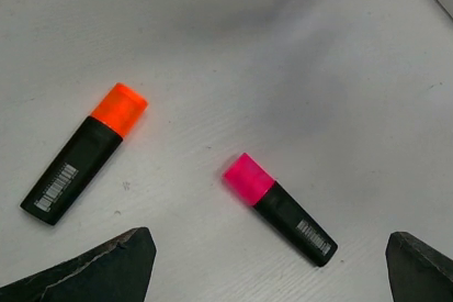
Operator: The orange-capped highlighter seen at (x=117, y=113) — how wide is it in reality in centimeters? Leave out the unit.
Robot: 2.5
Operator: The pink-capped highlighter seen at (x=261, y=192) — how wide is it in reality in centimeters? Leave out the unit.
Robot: 2.5
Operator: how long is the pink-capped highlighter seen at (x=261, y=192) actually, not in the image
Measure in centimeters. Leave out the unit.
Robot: 10.2
